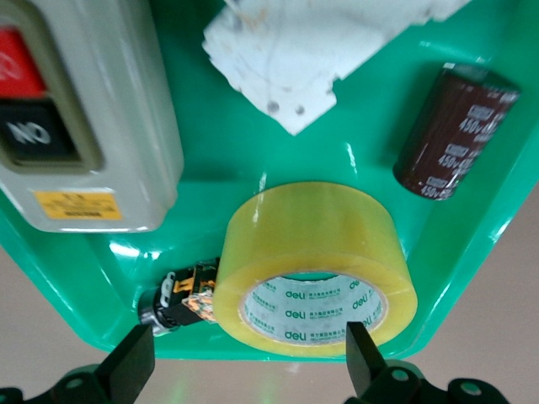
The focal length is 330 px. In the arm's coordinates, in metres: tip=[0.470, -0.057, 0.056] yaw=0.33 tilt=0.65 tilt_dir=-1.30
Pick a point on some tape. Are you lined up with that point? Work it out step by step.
Tape: at (315, 261)
Going straight down, the gripper lands at: (259, 241)
Offset right in the picture ≈ 0.029 m
Offset up in the picture ≈ 0.041 m, ignoring height (the point only appears below the landing spot because of the viewpoint)
Picture right, in the arm's axes = (cos(yaw), sin(yaw)) = (cos(0.33), sin(0.33)) = (0.946, 0.324)
Picture up, in the arm's axes = (-sin(yaw), cos(yaw)) = (-0.324, 0.946)
Move = offset right · picture right + offset up · picture up = 0.029 · (0.946, 0.324) + 0.041 · (-0.324, 0.946) = (0.014, 0.048) m
Goal = tip + move = (0.470, -0.057) + (0.014, 0.048) = (0.484, -0.009) m
Distance to move = √(0.014² + 0.048²) = 0.050 m
Lined up (within 0.02 m)? 0.050 ≥ 0.02, so no
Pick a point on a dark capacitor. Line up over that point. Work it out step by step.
Dark capacitor: at (456, 134)
Going straight down, the gripper lands at: (259, 241)
Offset right in the picture ≈ 0.081 m
Offset up in the picture ≈ 0.092 m
Picture right, in the arm's axes = (cos(yaw), sin(yaw)) = (cos(0.33), sin(0.33)) = (0.946, 0.324)
Picture up, in the arm's axes = (-sin(yaw), cos(yaw)) = (-0.324, 0.946)
Move = offset right · picture right + offset up · picture up = 0.081 · (0.946, 0.324) + 0.092 · (-0.324, 0.946) = (0.047, 0.113) m
Goal = tip + move = (0.470, -0.057) + (0.047, 0.113) = (0.517, 0.056) m
Distance to move = √(0.047² + 0.113²) = 0.122 m
Lined up before moving (within 0.02 m)? 0.122 ≥ 0.02, so no
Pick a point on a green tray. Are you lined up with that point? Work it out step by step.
Green tray: at (84, 312)
Going straight down, the gripper lands at: (259, 241)
Offset right in the picture ≈ -0.123 m
Offset up in the picture ≈ -0.050 m
Picture right, in the arm's axes = (cos(yaw), sin(yaw)) = (cos(0.33), sin(0.33)) = (0.946, 0.324)
Picture up, in the arm's axes = (-sin(yaw), cos(yaw)) = (-0.324, 0.946)
Move = offset right · picture right + offset up · picture up = -0.123 · (0.946, 0.324) + (-0.050) · (-0.324, 0.946) = (-0.100, -0.087) m
Goal = tip + move = (0.470, -0.057) + (-0.100, -0.087) = (0.370, -0.144) m
Distance to move = √((-0.100)² + (-0.087)²) = 0.133 m
Lined up (within 0.02 m)? 0.133 ≥ 0.02, so no
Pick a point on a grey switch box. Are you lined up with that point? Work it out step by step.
Grey switch box: at (76, 125)
Going straight down, the gripper lands at: (259, 241)
Offset right in the picture ≈ -0.049 m
Offset up in the picture ≈ 0.108 m
Picture right, in the arm's axes = (cos(yaw), sin(yaw)) = (cos(0.33), sin(0.33)) = (0.946, 0.324)
Picture up, in the arm's axes = (-sin(yaw), cos(yaw)) = (-0.324, 0.946)
Move = offset right · picture right + offset up · picture up = -0.049 · (0.946, 0.324) + 0.108 · (-0.324, 0.946) = (-0.081, 0.086) m
Goal = tip + move = (0.470, -0.057) + (-0.081, 0.086) = (0.389, 0.029) m
Distance to move = √((-0.081)² + 0.086²) = 0.118 m
Lined up (within 0.02 m)? 0.118 ≥ 0.02, so no
